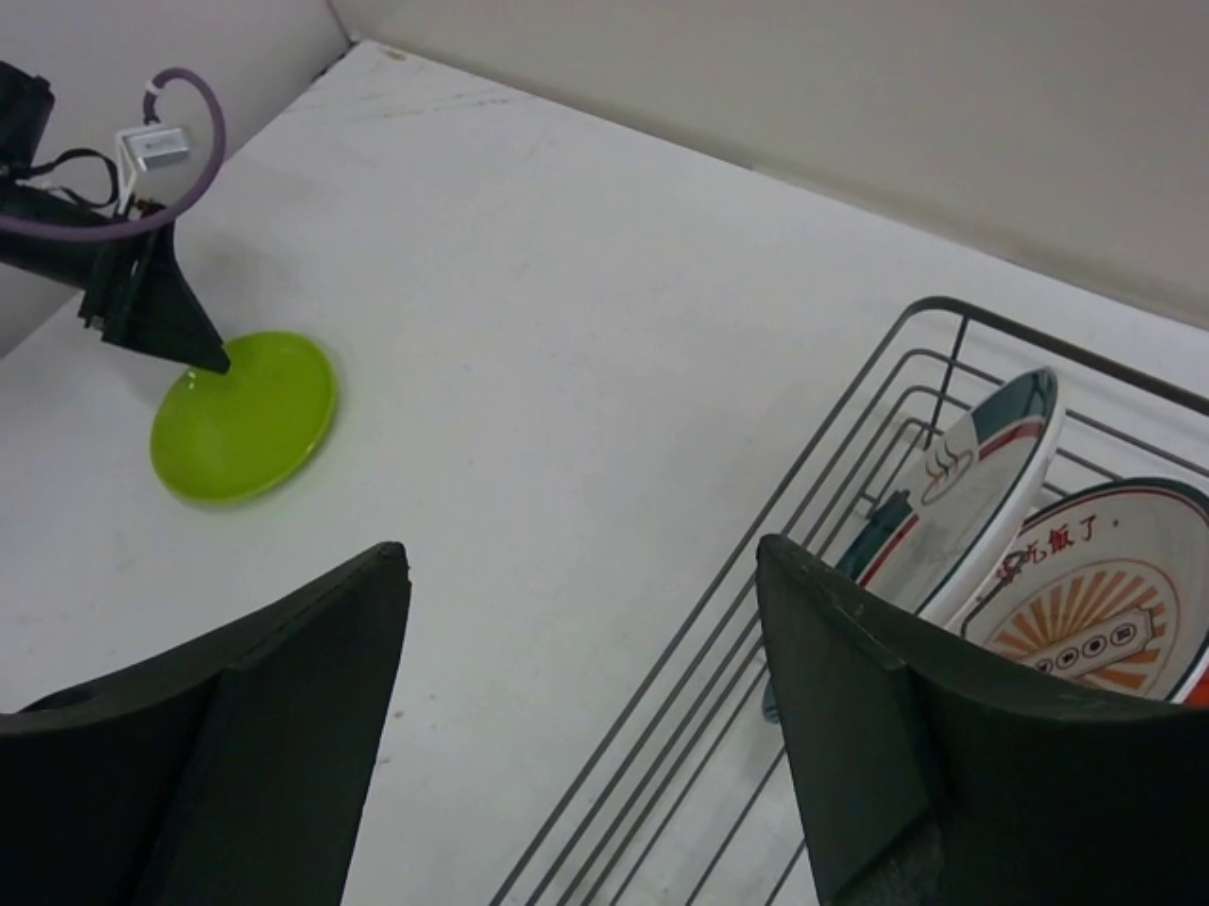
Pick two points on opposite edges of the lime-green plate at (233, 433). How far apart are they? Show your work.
Real size ≈ 14.9 cm
Opposite edges: (159, 477), (327, 362)
Size in the image = √((327 - 159)² + (477 - 362)²) = 204 px
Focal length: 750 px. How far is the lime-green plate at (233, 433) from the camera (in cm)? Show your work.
Depth = focal length · real size / size in the image = 750 · 14.9 / 204 = 54.8 cm
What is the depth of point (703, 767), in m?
0.408
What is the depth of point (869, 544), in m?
0.420
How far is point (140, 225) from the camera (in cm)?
49.3
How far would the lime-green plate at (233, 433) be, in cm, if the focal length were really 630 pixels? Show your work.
Depth = focal length · real size / size in the image = 630 · 14.9 / 204 = 46.0 cm
